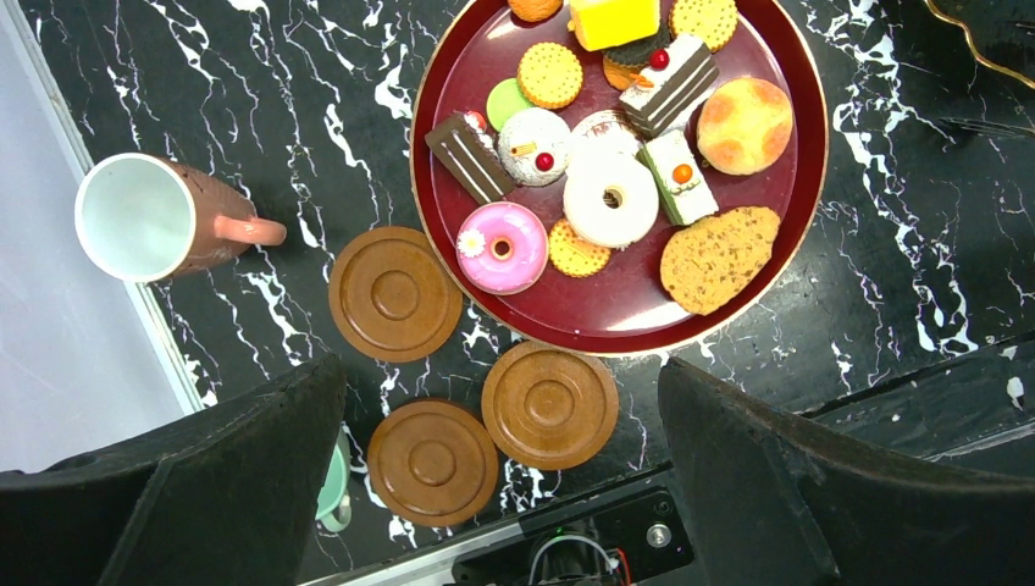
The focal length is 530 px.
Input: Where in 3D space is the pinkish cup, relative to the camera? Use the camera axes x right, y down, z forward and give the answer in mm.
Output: (-242, -53, 371)
